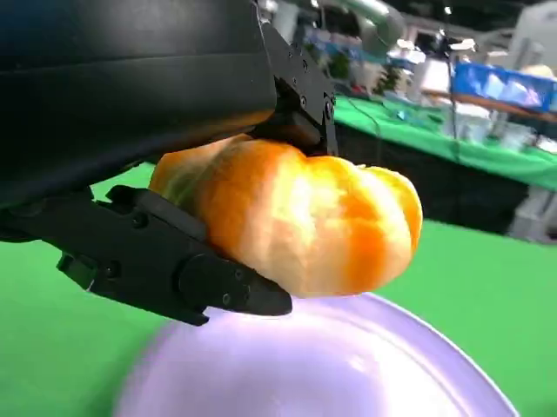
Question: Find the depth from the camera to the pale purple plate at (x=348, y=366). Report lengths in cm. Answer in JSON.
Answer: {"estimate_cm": 20.4}

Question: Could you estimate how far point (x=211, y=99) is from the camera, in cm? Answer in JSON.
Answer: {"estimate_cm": 7.1}

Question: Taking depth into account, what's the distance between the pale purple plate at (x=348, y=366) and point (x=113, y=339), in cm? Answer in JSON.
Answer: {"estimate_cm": 13.9}

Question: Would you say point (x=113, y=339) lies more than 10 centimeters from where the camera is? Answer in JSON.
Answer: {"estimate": true}

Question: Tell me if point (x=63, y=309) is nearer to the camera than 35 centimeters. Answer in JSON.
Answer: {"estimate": true}

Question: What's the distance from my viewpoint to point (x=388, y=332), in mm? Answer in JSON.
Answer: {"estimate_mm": 226}

